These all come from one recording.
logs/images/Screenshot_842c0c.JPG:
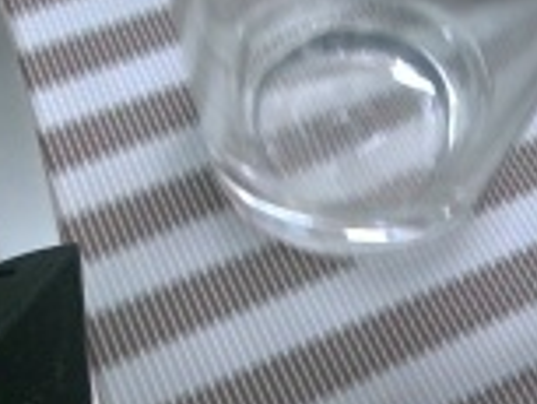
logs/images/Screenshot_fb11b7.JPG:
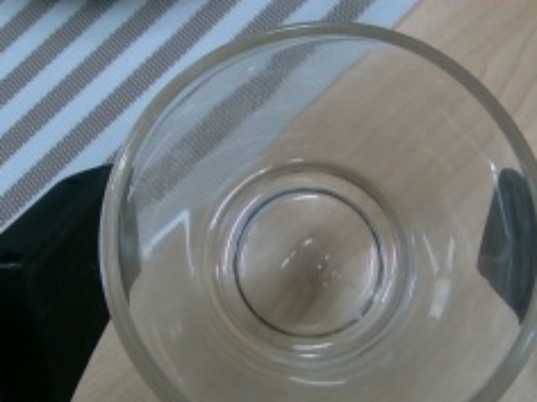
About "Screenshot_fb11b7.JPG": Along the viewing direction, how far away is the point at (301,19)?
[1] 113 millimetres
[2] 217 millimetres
2
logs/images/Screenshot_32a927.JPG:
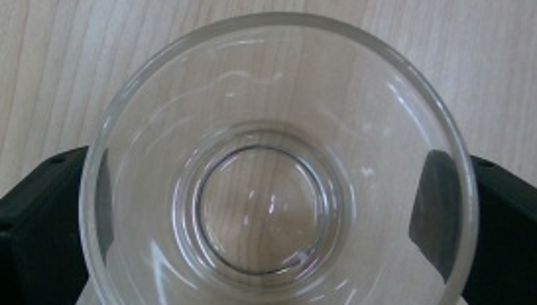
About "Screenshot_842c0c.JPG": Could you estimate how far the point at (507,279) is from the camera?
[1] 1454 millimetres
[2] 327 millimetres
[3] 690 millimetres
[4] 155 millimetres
4
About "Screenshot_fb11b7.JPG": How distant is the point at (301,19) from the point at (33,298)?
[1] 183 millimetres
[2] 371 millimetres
1
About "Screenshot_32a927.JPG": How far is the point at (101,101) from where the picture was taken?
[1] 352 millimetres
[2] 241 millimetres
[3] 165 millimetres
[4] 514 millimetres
3
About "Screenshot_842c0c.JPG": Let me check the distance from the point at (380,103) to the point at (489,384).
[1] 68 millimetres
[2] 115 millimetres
1
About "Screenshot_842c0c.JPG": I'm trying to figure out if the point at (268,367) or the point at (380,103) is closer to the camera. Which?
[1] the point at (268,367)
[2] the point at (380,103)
1
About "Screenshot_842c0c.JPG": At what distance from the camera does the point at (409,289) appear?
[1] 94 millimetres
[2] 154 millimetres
2
